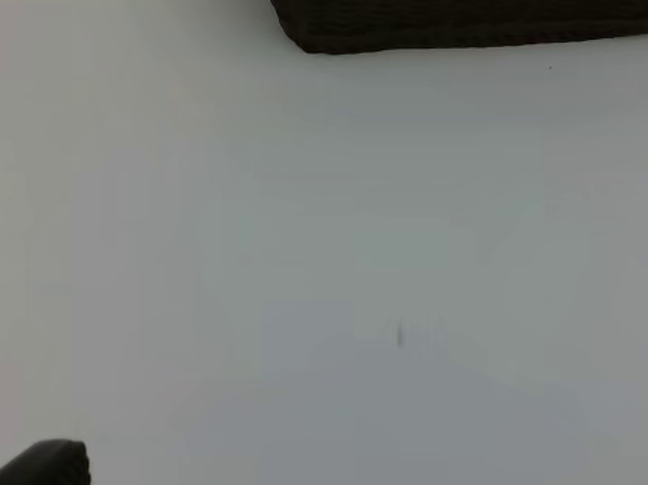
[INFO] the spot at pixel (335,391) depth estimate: 40.9 cm
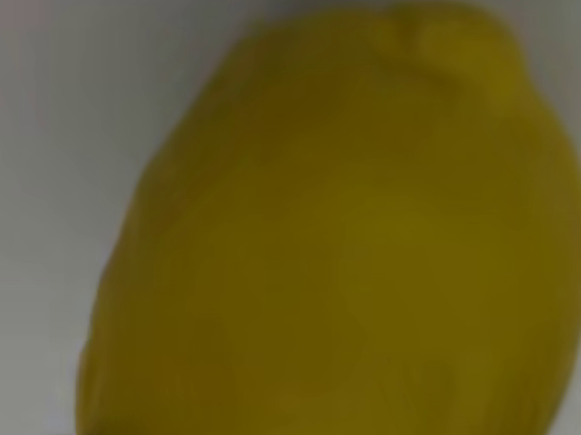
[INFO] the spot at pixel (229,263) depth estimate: 12.2 cm
